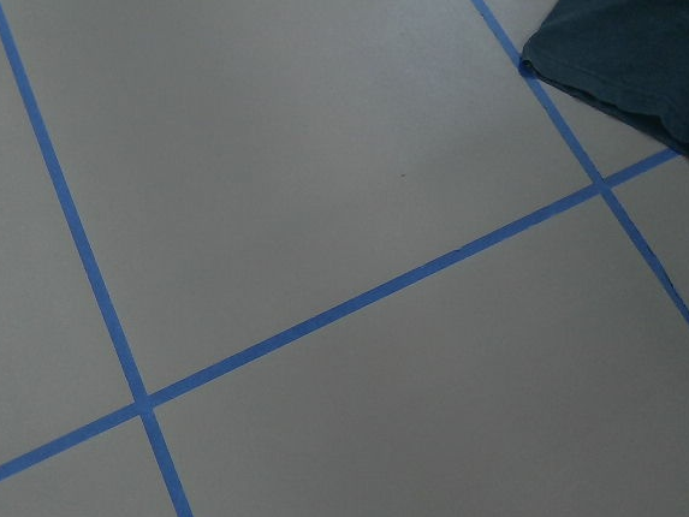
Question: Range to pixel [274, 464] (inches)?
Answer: 15.7

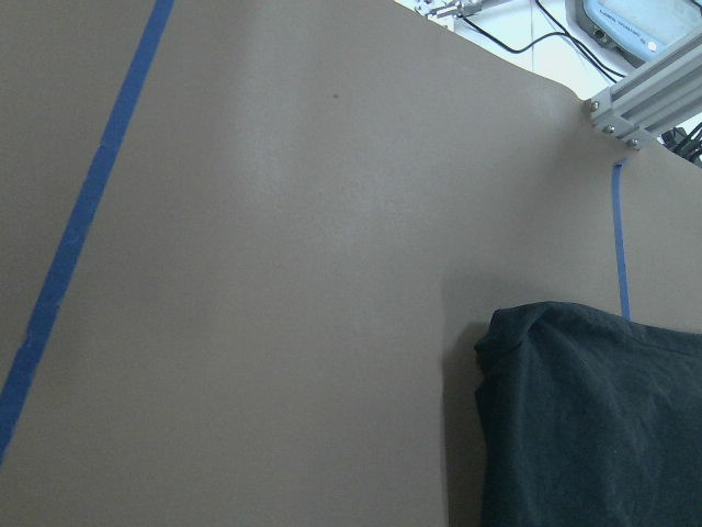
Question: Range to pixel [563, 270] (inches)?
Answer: 15.9

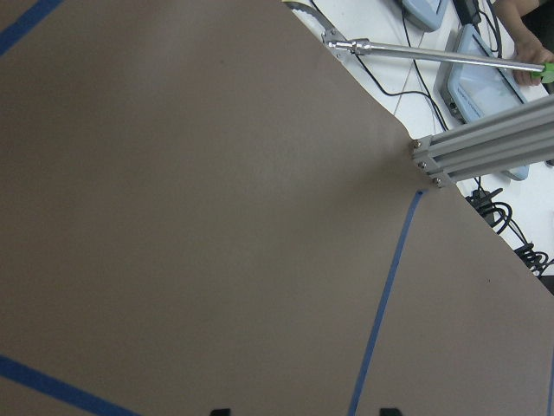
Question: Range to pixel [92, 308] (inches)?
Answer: 10.5

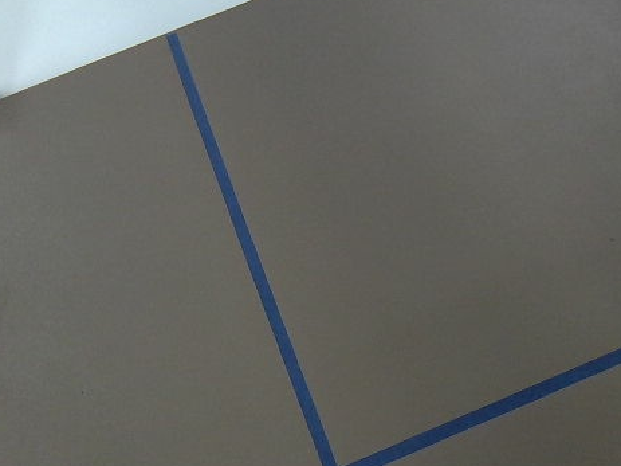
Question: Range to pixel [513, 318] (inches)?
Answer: 17.7

